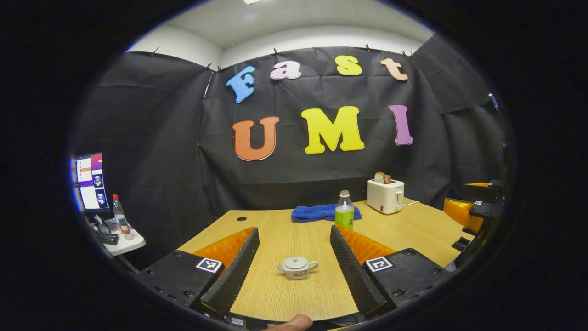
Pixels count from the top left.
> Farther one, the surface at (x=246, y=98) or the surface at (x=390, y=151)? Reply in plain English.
The surface at (x=246, y=98) is further away.
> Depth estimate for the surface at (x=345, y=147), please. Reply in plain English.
That's 76.9cm.
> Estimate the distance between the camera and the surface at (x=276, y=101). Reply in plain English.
Roughly 84.9cm from the viewpoint.
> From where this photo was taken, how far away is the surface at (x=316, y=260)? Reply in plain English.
It's 33.8cm away.
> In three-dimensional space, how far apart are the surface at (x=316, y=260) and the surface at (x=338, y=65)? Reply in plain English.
~121.6cm
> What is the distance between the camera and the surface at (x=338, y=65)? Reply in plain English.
Its depth is about 75.4cm.
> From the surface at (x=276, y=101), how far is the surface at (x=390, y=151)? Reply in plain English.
~77.9cm
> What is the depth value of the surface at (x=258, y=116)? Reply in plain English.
Close to 86.9cm.
